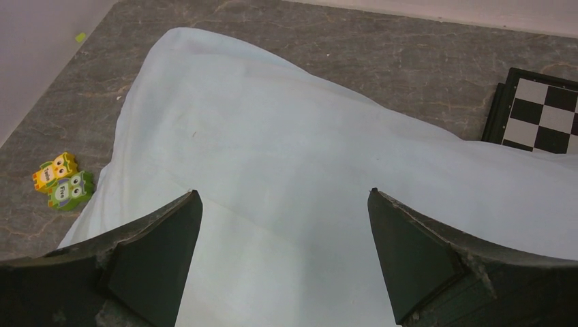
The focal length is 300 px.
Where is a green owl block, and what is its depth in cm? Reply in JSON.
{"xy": [73, 190], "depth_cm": 49.1}
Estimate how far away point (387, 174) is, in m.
0.250
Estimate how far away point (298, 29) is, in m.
0.581
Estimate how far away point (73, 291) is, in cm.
6.1
